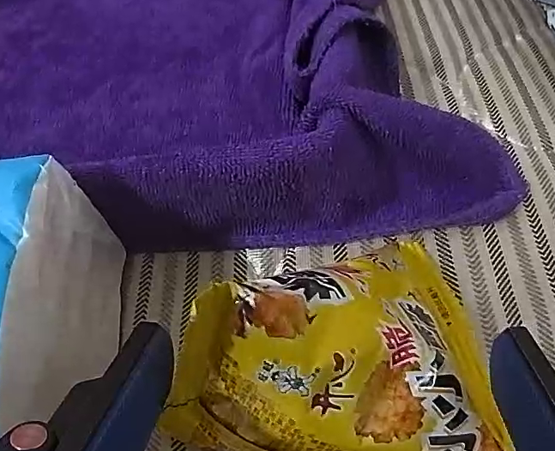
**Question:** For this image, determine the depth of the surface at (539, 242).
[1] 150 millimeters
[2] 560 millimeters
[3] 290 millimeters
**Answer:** [1]

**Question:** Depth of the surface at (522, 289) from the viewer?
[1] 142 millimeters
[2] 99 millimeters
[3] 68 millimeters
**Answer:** [1]

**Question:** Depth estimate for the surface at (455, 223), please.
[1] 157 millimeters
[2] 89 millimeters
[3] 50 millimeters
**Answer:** [1]

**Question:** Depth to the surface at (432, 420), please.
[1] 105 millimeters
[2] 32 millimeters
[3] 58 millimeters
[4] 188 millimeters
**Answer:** [1]

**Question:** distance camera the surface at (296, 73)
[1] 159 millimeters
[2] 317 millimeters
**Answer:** [1]

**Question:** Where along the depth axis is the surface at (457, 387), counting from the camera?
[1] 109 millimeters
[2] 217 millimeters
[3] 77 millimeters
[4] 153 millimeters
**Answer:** [1]

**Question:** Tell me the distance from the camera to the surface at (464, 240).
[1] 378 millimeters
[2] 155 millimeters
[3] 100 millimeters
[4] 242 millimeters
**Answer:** [2]

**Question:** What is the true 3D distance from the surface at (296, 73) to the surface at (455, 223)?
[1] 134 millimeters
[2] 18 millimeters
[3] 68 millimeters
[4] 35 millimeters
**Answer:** [3]

